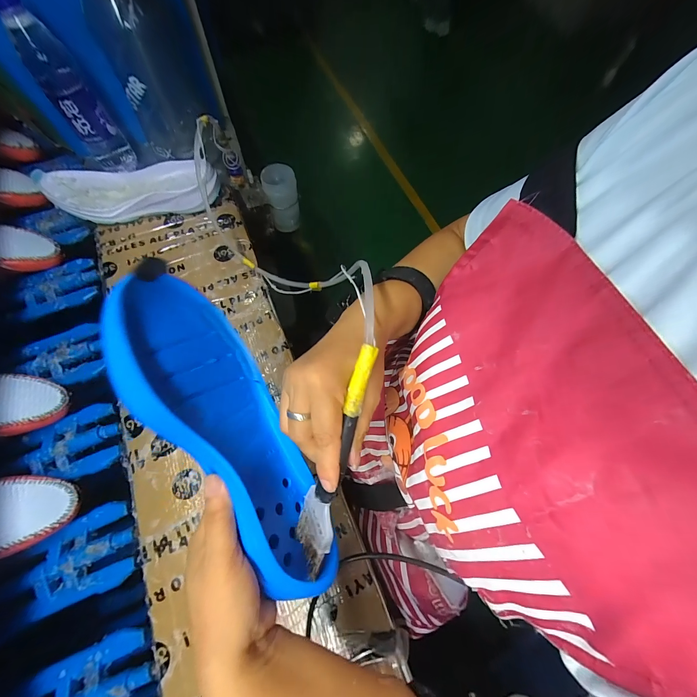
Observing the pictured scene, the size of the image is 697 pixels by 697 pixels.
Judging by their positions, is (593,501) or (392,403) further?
(392,403)

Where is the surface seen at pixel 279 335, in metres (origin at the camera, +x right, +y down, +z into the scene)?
(-0.103, -0.019, 0.441)

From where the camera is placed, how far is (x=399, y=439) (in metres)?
0.255

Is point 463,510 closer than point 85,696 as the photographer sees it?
Yes

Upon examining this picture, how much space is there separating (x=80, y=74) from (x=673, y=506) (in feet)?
2.541

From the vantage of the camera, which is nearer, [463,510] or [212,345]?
[463,510]

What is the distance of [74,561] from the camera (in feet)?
1.176

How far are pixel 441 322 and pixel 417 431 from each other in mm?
85

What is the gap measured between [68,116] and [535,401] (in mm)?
724

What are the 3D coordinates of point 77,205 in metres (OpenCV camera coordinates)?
(-0.436, -0.231, 0.478)

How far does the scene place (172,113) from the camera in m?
0.507

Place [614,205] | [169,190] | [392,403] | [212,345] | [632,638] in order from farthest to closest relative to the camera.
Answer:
[169,190], [392,403], [212,345], [614,205], [632,638]

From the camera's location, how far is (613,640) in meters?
0.126

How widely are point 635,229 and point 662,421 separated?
0.319ft

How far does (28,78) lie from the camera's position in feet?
1.417

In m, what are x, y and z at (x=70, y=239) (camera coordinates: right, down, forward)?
(-0.516, -0.202, 0.551)

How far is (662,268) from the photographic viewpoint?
13.5cm

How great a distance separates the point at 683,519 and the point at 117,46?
2.342 feet

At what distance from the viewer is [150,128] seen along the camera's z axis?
1.662ft

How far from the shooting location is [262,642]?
0.612 feet

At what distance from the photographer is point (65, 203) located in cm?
47.8

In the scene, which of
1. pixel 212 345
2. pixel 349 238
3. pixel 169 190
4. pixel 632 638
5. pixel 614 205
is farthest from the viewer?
pixel 349 238

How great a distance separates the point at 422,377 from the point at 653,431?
5.04 inches
